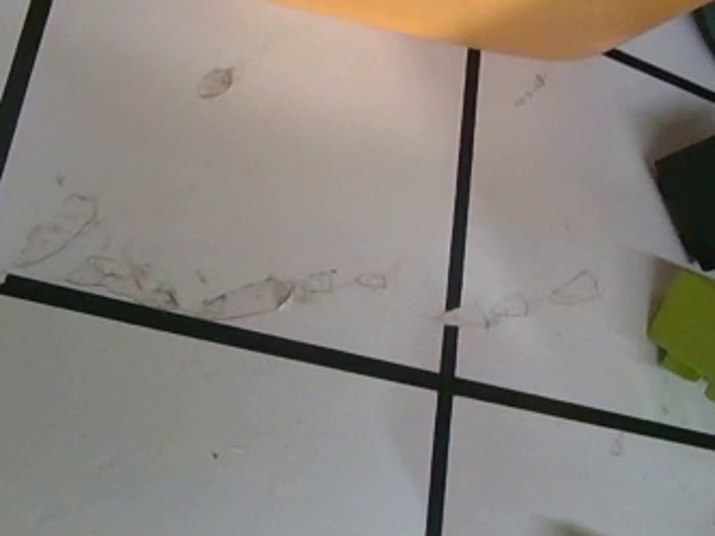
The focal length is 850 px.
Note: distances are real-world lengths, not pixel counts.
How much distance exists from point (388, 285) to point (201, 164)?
0.047 meters

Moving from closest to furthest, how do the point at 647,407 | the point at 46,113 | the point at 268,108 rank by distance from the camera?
the point at 46,113, the point at 268,108, the point at 647,407

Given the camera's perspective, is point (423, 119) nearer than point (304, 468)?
No

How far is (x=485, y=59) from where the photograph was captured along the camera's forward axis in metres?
0.212

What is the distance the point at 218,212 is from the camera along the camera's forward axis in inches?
6.69

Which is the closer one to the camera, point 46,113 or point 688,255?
point 46,113

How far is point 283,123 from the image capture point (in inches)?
7.13

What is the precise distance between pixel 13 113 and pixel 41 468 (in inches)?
2.54

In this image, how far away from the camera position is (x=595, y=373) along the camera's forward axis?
0.205 meters

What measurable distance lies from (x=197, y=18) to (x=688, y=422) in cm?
15.3

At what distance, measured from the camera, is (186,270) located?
0.539ft

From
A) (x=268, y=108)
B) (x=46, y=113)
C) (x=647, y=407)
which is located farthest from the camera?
(x=647, y=407)

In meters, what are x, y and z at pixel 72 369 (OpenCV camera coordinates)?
(-0.051, 0.018, 0.151)

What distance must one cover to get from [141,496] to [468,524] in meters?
0.069

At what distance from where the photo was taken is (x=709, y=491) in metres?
0.214

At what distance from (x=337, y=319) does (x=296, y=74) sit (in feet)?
0.179

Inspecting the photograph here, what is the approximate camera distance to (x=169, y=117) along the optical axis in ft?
0.555

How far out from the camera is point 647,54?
0.240 meters

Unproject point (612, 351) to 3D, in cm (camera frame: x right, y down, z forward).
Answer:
(6.2, 2.0, 20.9)

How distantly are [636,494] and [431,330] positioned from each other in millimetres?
65

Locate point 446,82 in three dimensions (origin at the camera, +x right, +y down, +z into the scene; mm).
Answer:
(21, -45, 204)

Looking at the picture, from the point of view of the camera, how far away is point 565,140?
0.715 ft
